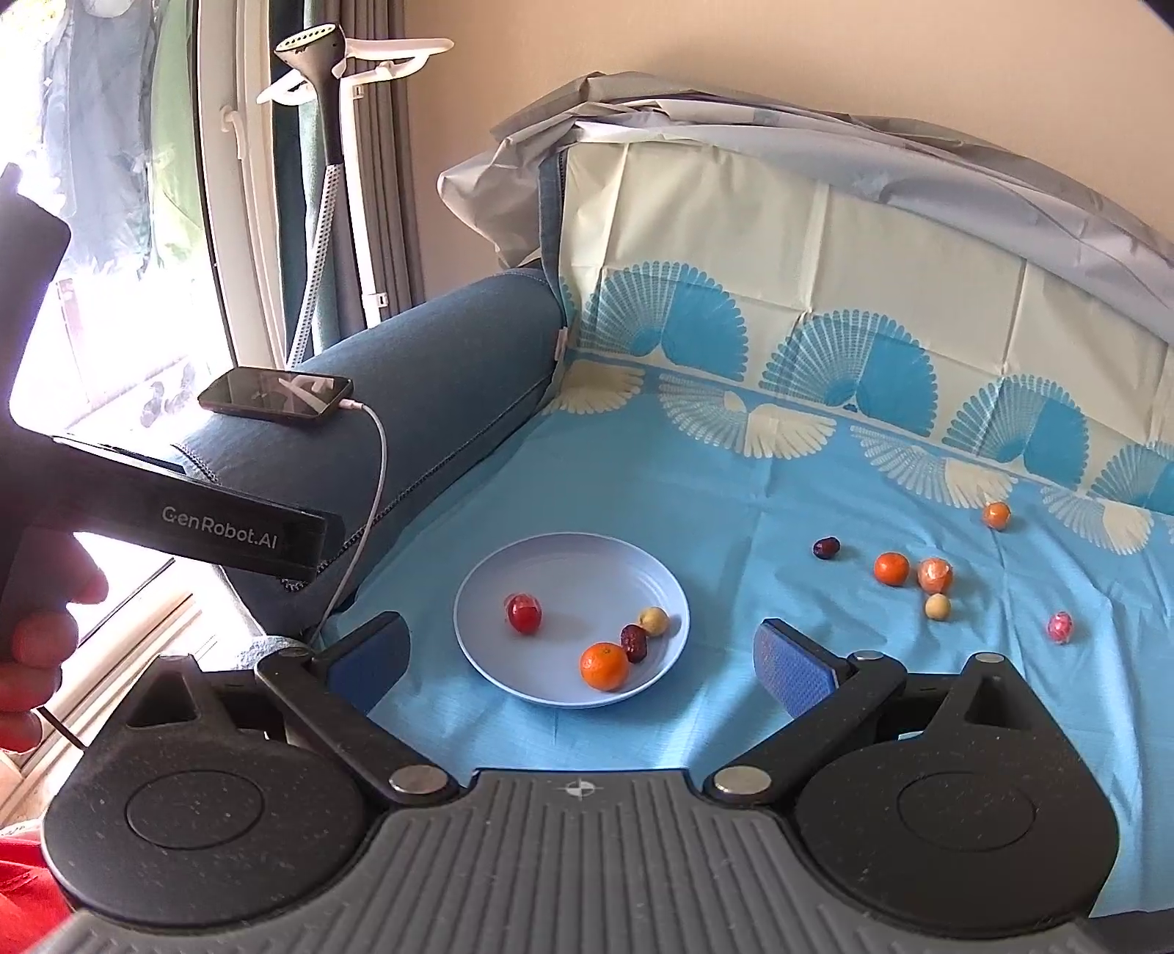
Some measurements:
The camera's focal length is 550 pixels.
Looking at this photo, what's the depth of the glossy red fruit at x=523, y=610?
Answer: 45.0 cm.
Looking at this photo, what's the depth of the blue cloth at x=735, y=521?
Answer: 59.4 cm.
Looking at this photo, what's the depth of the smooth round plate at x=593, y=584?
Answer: 50.6 cm.
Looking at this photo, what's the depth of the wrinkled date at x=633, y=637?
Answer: 43.9 cm.
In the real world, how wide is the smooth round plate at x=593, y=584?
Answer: 19.9 cm.
